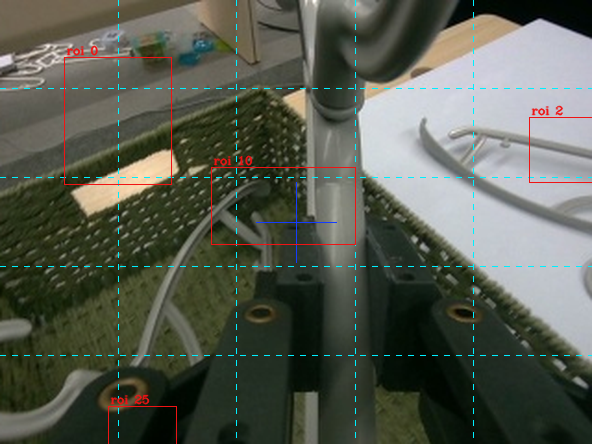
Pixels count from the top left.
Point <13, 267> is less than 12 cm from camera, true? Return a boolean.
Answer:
false
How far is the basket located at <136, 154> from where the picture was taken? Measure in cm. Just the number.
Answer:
31.2
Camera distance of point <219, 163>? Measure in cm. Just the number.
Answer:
36.8
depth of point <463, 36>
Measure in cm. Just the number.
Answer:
66.9
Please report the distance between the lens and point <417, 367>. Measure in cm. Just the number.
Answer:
7.9
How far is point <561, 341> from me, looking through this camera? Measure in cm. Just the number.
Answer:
19.2
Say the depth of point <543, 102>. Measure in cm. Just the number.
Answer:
51.4
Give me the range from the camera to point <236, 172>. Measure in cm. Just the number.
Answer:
38.6
